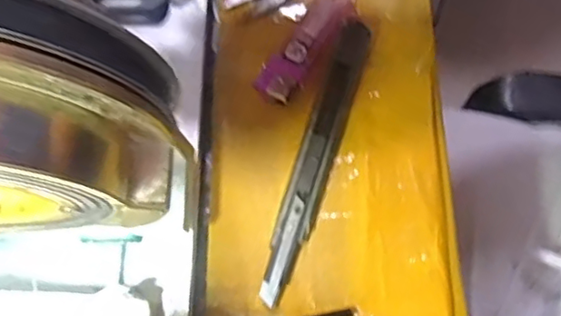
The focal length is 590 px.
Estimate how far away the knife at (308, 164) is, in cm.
30.8
